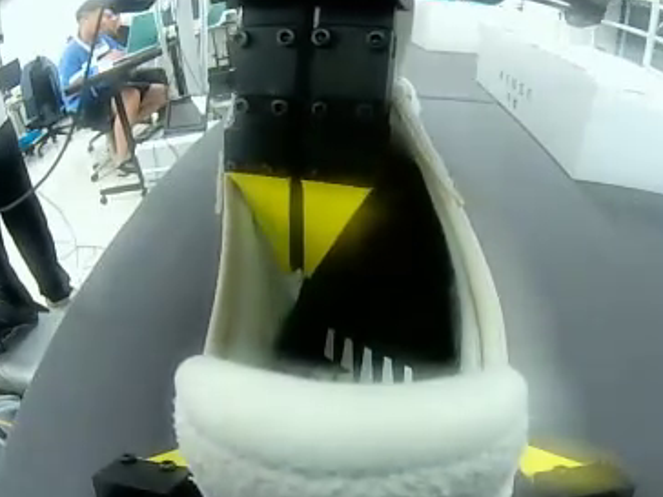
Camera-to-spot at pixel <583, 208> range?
The spot at pixel <583, 208> sits about 26.2 centimeters away.

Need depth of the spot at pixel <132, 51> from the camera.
Close to 176.4 centimeters.

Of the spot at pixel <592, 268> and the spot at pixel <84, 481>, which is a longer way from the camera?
It would be the spot at pixel <592, 268>.

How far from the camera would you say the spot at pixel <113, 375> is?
About 17.0 centimeters.

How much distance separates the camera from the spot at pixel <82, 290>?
Maybe 22.7 centimeters.

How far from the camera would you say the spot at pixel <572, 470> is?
Roughly 6.1 centimeters.

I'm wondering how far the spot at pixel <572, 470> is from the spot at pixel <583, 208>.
Straight line: 26.4 centimeters.

